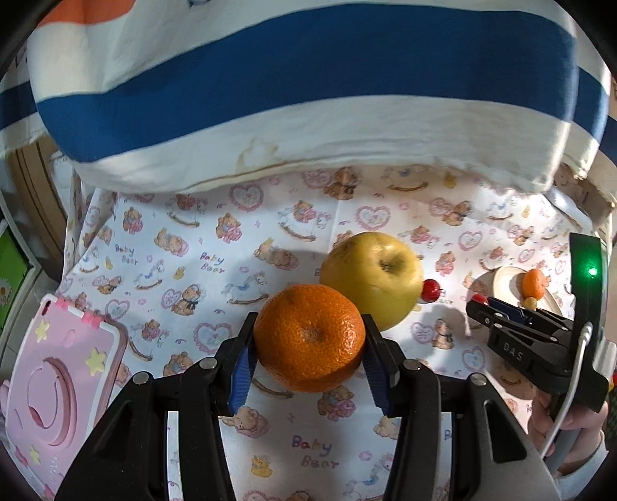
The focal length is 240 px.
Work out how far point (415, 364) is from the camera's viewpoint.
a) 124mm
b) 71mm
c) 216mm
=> b) 71mm
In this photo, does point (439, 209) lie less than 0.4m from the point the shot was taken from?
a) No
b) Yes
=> b) Yes
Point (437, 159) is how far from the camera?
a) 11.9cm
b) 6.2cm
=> a) 11.9cm
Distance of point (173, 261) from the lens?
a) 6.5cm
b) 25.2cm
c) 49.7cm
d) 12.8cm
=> b) 25.2cm
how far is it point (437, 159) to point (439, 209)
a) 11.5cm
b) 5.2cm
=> a) 11.5cm
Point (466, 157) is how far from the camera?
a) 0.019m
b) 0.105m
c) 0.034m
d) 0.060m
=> b) 0.105m
